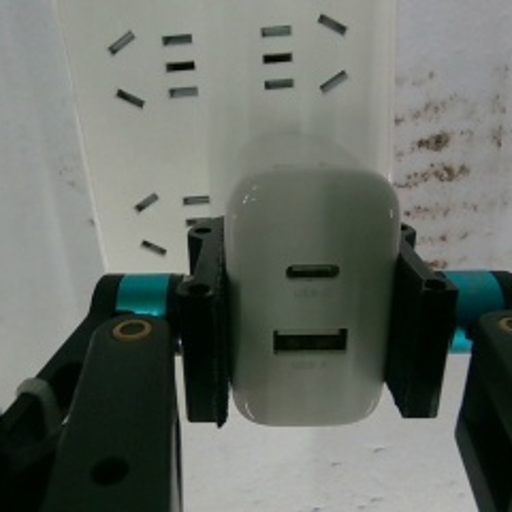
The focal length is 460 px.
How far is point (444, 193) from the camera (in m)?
0.159
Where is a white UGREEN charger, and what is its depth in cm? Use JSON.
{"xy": [312, 210], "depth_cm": 8.7}
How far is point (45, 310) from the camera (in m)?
0.176
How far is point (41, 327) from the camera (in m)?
0.179
